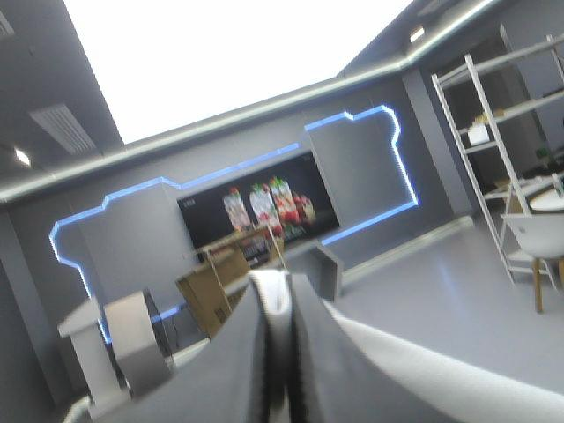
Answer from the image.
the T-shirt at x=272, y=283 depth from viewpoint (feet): 0.4
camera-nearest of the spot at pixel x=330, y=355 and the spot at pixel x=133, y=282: spot at pixel x=330, y=355
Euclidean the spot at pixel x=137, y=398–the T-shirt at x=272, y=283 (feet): 16.8
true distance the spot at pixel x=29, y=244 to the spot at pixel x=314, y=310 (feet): 20.0
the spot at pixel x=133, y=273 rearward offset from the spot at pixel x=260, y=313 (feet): 17.2
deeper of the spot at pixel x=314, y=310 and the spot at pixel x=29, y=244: spot at pixel x=29, y=244
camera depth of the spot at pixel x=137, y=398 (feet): 14.8
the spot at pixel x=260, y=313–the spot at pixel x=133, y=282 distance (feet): 18.4
